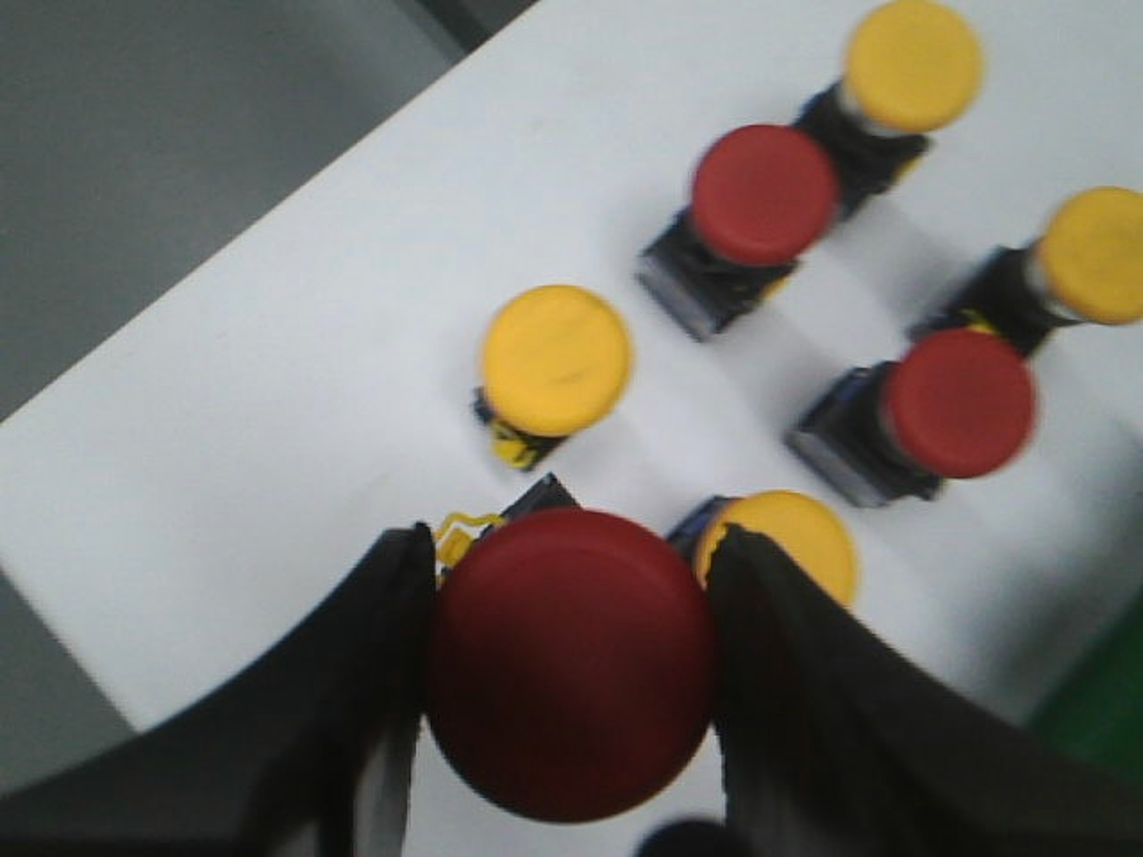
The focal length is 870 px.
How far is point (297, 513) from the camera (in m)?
0.274
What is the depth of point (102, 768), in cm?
6.6
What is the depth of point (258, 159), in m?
1.073
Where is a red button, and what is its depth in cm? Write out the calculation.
Pixel: (763, 191)
Endpoints: (692, 195), (836, 195)
Span in the image = 836 - 692 = 144 px
Real span ~ 3.8 cm
Depth = focal length * real span / span in the image = 870 * 3.8 / 144 = 23.0 cm
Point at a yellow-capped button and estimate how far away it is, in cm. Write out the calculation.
Pixel: (1090, 250)
Endpoints: (1089, 190), (1089, 320)
Span in the image = 320 - 190 = 130 px
Real span ~ 3.5 cm
Depth = focal length * real span / span in the image = 870 * 3.5 / 130 = 23.4 cm
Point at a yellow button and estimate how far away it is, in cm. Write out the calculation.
Pixel: (558, 347)
Endpoints: (557, 286), (557, 436)
Span in the image = 436 - 286 = 150 px
Real span ~ 3.7 cm
Depth = focal length * real span / span in the image = 870 * 3.7 / 150 = 21.5 cm
